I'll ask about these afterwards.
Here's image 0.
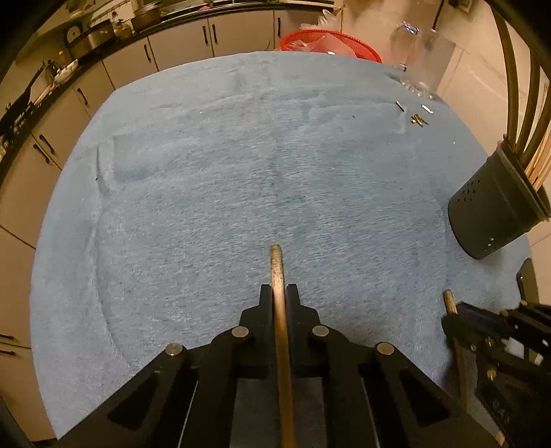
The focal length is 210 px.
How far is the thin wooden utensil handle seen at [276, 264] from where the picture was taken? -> 12.7 cm.
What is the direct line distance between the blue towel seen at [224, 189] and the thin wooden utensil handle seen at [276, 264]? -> 7.3 cm.
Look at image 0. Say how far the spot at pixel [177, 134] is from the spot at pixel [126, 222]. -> 10.7 cm.
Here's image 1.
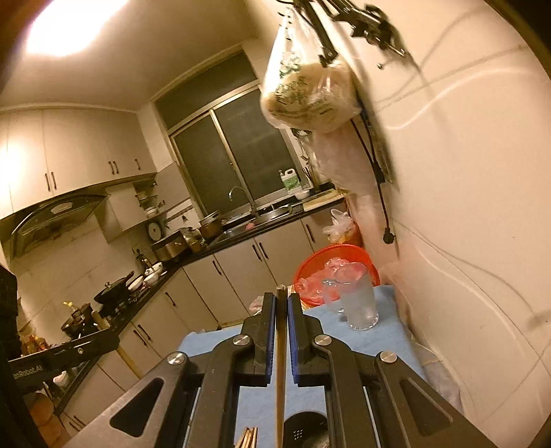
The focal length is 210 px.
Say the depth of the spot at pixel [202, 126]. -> 187.3 cm.
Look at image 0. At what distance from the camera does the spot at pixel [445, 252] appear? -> 13.8 cm.
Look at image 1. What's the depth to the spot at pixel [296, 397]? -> 34.8 cm.
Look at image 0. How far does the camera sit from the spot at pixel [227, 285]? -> 13.0 cm.
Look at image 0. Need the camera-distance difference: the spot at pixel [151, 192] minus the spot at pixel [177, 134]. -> -3.0 cm.
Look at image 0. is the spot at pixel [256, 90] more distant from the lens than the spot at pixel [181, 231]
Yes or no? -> Yes.
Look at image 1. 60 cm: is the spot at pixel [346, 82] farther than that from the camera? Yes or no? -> No.
